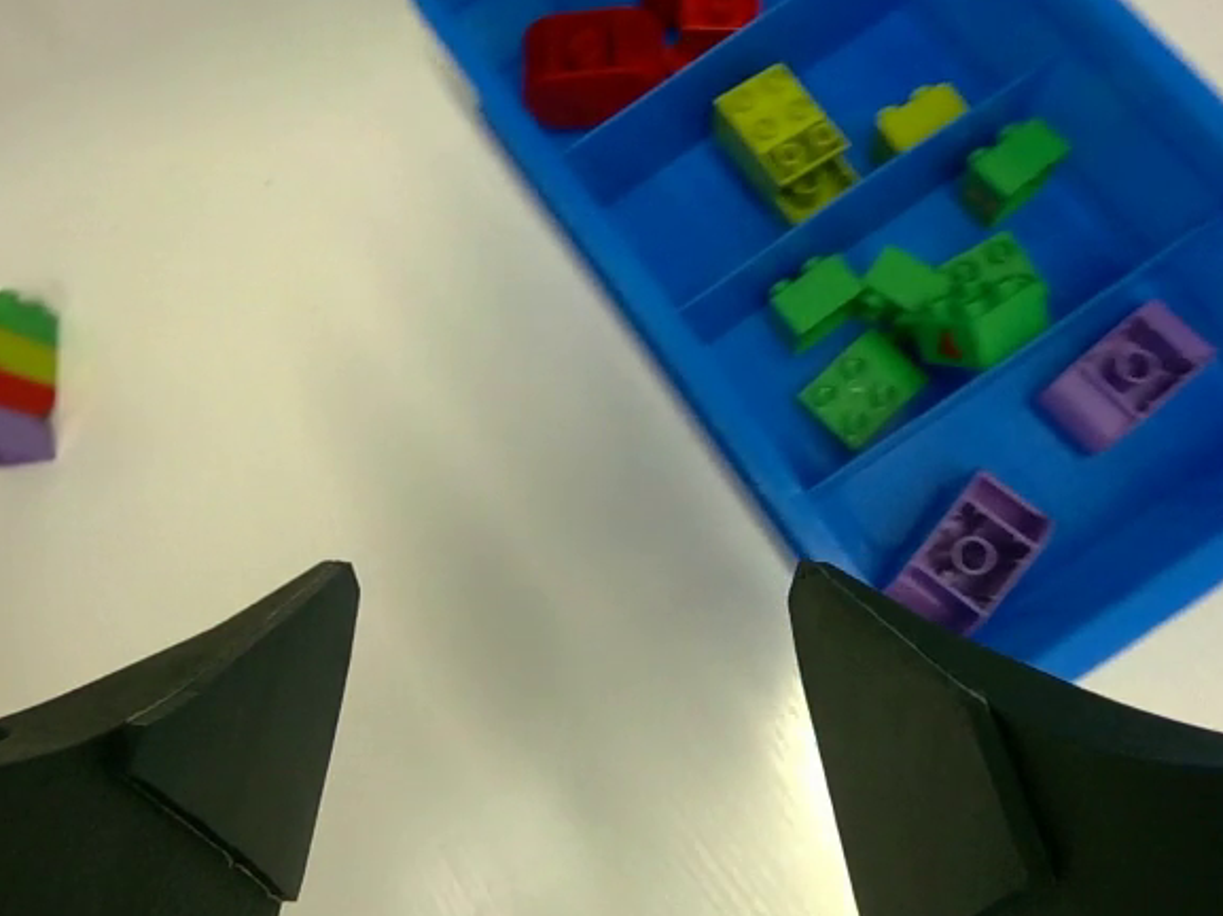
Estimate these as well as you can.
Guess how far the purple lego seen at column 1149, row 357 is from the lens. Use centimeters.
About 31.6cm
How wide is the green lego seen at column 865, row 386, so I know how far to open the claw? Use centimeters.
About 4.3cm
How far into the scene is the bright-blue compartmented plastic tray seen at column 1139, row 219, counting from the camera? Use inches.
About 12.7in
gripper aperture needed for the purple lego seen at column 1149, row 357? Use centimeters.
About 3.2cm
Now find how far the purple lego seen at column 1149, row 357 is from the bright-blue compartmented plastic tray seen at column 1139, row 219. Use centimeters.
About 5.5cm
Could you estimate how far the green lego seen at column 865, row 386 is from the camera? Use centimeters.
About 33.4cm
